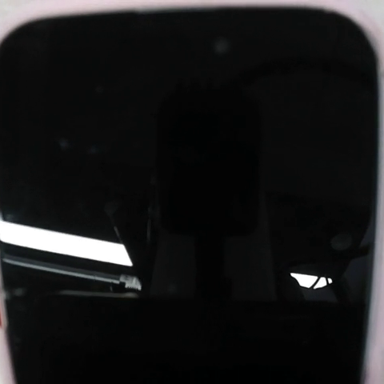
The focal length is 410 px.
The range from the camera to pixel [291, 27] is 182mm.
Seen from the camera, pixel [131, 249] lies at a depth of 159mm.
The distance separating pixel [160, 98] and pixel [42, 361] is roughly 121mm.
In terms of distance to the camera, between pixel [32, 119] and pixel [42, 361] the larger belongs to pixel [32, 119].
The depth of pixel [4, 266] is 159mm.
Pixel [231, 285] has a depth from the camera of 152mm.
